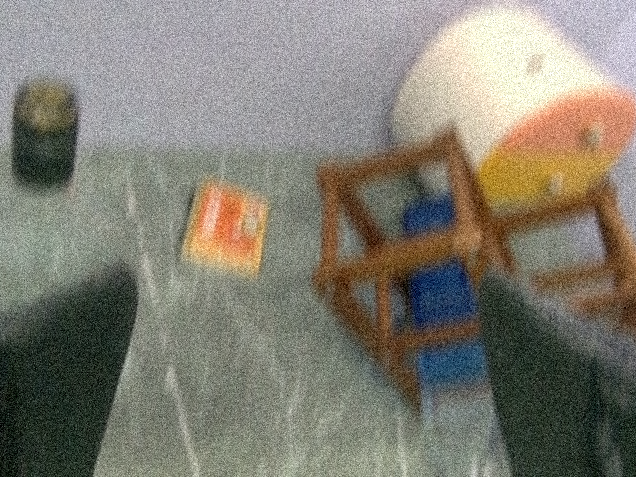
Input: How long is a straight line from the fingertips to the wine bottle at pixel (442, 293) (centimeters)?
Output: 41.6
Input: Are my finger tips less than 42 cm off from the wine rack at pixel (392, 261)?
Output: Yes.
